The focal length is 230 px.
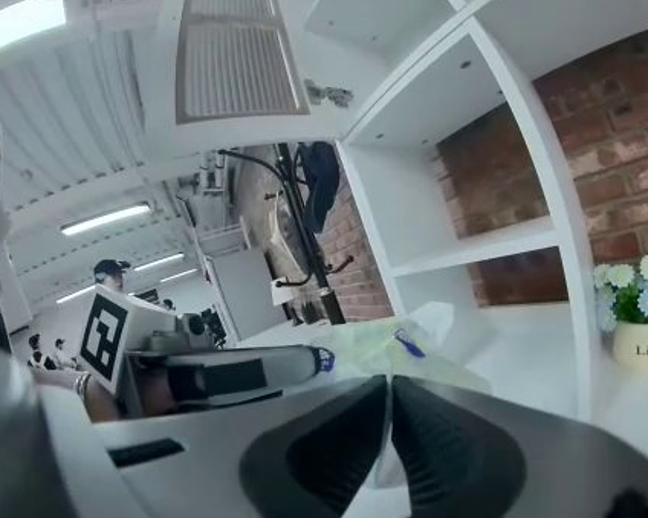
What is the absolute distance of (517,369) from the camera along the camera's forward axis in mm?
290

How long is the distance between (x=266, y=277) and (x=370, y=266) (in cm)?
158.2

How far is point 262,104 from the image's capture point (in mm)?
352

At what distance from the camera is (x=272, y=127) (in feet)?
1.148

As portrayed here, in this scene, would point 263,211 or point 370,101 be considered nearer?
point 370,101

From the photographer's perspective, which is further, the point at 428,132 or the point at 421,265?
the point at 428,132

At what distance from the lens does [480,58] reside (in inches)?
7.53

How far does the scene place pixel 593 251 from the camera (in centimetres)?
25.8

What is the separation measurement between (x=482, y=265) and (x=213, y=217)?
4.292 meters

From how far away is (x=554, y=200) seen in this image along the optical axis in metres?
0.139

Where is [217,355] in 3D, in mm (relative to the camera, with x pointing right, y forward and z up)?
(-73, 150, -63)

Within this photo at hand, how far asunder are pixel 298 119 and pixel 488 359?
0.575 metres

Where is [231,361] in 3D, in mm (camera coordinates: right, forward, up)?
(-62, 146, -65)

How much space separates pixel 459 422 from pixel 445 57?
0.339 m

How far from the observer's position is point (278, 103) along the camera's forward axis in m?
0.362

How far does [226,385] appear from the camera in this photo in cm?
14.2

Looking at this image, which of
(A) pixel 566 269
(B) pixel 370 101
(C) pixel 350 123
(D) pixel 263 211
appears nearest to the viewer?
(A) pixel 566 269

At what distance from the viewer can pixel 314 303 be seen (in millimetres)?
1628

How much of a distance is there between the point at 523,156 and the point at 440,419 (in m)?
0.544

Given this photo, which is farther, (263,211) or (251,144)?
(263,211)

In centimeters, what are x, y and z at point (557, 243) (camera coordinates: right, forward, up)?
(21.4, 14.5, 1.6)

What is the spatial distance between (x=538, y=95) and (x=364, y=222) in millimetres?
428

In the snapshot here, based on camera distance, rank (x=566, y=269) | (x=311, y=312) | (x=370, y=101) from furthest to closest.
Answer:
(x=311, y=312) → (x=370, y=101) → (x=566, y=269)
